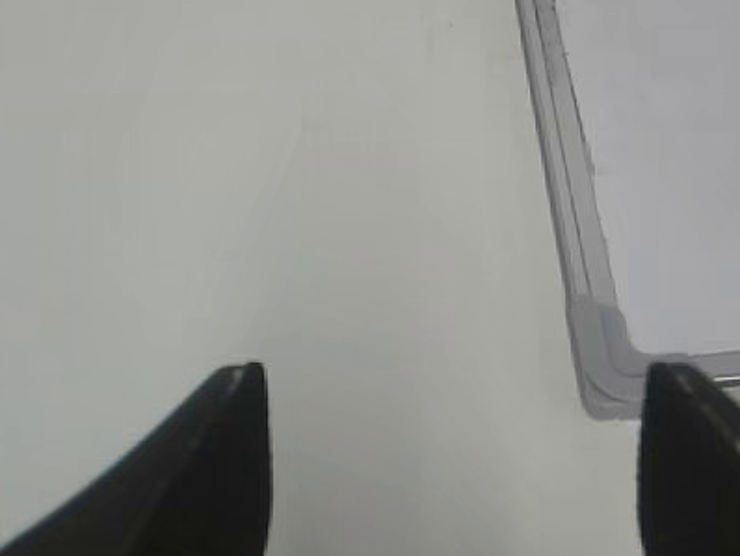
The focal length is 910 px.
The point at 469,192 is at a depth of 0.425 metres.
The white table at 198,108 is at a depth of 0.481 metres.
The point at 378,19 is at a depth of 0.499 metres.
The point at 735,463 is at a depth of 0.090 metres.
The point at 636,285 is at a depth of 0.379 metres.
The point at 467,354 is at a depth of 0.380 metres.
